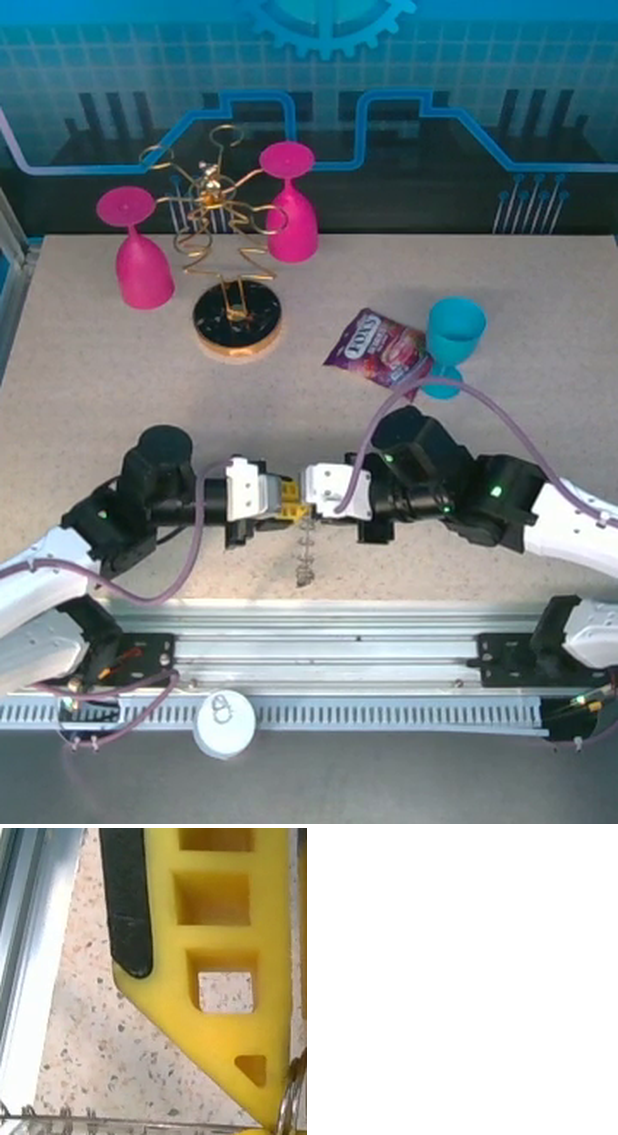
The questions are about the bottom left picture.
**Is the gap between the camera and the surface at (x=221, y=879) smaller than 11cm?
A) No
B) Yes**
B)

**Quick sanity check: the surface at (x=99, y=1042) more than 53cm out from the camera?
A) Yes
B) No**
B)

**How far apart are the surface at (x=221, y=879) and the surface at (x=134, y=1125) in real space, point to point?
A) 20.7cm
B) 9.8cm
C) 4.7cm
D) 43.5cm**
A)

**depth check: the surface at (x=105, y=1084) vs the surface at (x=72, y=857), which is farther
A) the surface at (x=72, y=857)
B) the surface at (x=105, y=1084)**
A)

**How far away from the viewer does the surface at (x=134, y=1125) sit?
A) 27.1cm
B) 81.7cm
C) 15.6cm
D) 47.1cm**
A)

**Depth estimate for the surface at (x=9, y=1025), please.
A) 44.4cm
B) 28.7cm**
B)

**Depth estimate for the surface at (x=79, y=985), please.
A) 3.6cm
B) 14.6cm
C) 7.3cm
D) 29.3cm**
D)

